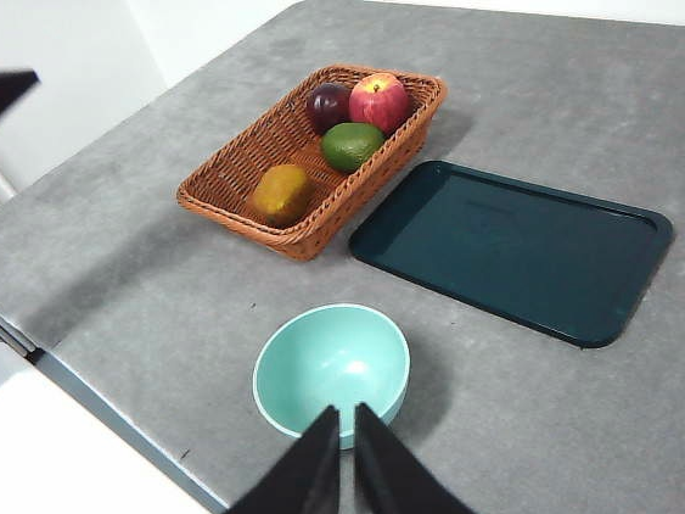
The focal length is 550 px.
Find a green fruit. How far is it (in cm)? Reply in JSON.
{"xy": [352, 146], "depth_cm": 59.8}
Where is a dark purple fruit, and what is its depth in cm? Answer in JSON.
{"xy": [329, 107], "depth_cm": 64.7}
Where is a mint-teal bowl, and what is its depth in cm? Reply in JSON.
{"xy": [333, 362], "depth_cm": 45.7}
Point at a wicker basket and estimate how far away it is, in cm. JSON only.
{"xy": [237, 202], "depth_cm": 65.2}
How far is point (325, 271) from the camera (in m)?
0.558
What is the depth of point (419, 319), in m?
0.489
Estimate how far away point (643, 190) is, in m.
0.530
